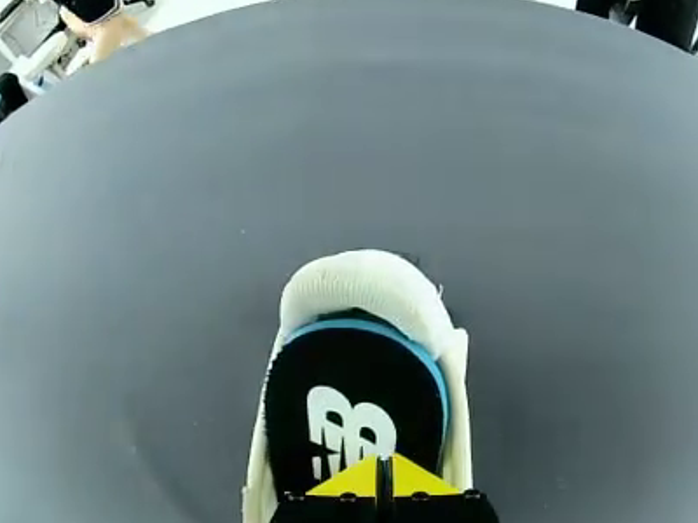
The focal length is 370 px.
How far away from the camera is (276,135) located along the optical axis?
260 millimetres

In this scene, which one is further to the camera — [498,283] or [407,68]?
[407,68]

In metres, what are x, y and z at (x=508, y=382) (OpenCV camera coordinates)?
(0.089, 0.066, 0.184)

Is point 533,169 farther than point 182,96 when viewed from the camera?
No

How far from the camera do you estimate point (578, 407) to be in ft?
0.567

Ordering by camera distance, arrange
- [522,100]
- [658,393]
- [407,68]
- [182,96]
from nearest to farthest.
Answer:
[658,393] < [522,100] < [407,68] < [182,96]

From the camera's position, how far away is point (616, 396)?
0.171 meters

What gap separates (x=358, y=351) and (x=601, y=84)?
0.327 meters

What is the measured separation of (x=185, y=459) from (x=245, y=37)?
1.212 ft

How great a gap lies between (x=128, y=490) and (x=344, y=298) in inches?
8.96

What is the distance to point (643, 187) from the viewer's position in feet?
0.700

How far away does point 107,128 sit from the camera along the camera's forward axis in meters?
0.305

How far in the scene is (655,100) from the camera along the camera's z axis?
0.792 feet

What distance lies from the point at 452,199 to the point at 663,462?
0.761 feet

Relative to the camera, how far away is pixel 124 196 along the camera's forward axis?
26.7 centimetres

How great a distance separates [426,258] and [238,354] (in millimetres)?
126

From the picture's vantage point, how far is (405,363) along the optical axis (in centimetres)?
10.3

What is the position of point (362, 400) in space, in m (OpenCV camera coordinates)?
(0.004, 0.041, 0.105)

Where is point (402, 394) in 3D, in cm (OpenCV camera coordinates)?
(1.5, 3.9, 10.2)

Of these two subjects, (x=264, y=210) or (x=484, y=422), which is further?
(x=264, y=210)

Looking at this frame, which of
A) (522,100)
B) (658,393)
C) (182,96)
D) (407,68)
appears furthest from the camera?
(182,96)

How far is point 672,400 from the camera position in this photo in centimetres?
16.2

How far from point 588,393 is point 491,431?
67mm
